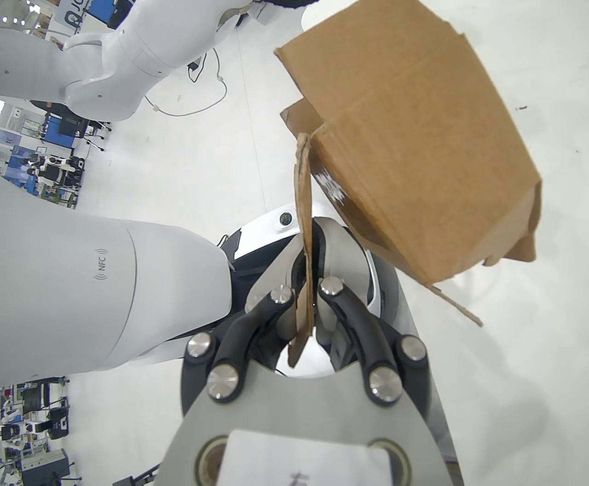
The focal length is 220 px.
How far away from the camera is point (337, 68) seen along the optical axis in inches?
3.10

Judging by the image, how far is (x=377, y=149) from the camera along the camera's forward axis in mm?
80

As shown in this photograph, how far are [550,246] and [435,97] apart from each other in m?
0.27

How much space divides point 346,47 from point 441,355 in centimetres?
32.3

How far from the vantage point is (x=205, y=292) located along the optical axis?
0.37 m

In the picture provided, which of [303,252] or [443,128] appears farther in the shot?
[303,252]

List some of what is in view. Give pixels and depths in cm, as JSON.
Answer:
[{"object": "carton", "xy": [414, 152], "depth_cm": 7.9}]

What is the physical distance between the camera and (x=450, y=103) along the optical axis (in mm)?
78

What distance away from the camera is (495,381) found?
9.06 inches

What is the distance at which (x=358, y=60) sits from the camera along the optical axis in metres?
0.08

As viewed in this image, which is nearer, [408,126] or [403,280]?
[408,126]

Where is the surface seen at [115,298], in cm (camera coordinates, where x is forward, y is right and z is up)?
(25.3, -22.5, -7.9)

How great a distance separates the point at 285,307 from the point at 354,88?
83 mm

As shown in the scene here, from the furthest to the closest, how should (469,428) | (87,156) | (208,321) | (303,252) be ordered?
1. (87,156)
2. (208,321)
3. (469,428)
4. (303,252)

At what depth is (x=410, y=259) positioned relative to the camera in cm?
8.5

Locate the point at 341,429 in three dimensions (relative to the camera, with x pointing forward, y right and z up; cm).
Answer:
(4.9, 0.9, -4.6)

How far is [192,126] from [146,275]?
2496 millimetres

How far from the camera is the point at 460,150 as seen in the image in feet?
0.26
